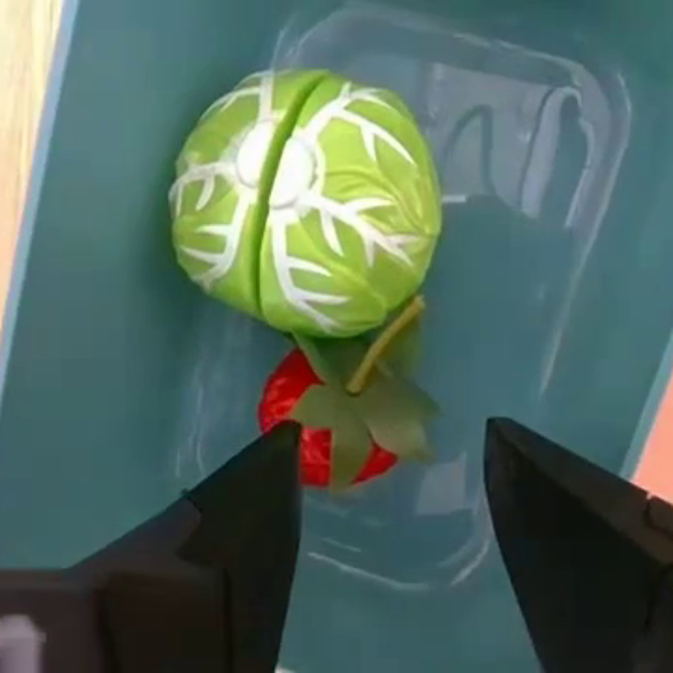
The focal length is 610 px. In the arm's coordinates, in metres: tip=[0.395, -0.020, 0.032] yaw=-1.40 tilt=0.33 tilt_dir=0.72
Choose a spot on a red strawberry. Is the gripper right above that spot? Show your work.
Red strawberry: at (320, 438)
Where the gripper would land: (398, 422)
Error right in the image ~ -0.015 m
Error up in the image ~ -0.003 m
Image right, in the arm's axes = (cos(yaw), sin(yaw)) = (cos(-1.40), sin(-1.40)) = (0.170, -0.985)
Image up, in the arm's axes = (-sin(yaw), cos(yaw)) = (0.985, 0.170)
Move = error right * image right + error up * image up = -0.015 * (0.170, -0.985) + (-0.003) * (0.985, 0.170) = (-0.006, 0.014) m
Target = tip + move = (0.395, -0.020) + (-0.006, 0.014) = (0.389, -0.006) m
Distance to move = sqrt((-0.006)**2 + 0.014**2) = 0.015 m
Lined up (within 0.02 m)? 0.015 < 0.02, so yes
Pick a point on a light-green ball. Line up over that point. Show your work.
Light-green ball: at (301, 197)
Where the gripper would land: (398, 422)
Error right in the image ~ -0.014 m
Error up in the image ~ 0.042 m
Image right, in the arm's axes = (cos(yaw), sin(yaw)) = (cos(-1.40), sin(-1.40)) = (0.170, -0.985)
Image up, in the arm's axes = (-sin(yaw), cos(yaw)) = (0.985, 0.170)
Move = error right * image right + error up * image up = -0.014 * (0.170, -0.985) + 0.042 * (0.985, 0.170) = (0.039, 0.021) m
Target = tip + move = (0.395, -0.020) + (0.039, 0.021) = (0.434, 0.001) m
Distance to move = sqrt(0.039**2 + 0.021**2) = 0.044 m
Lined up to begin with (within 0.02 m)? 0.044 >= 0.02, so no
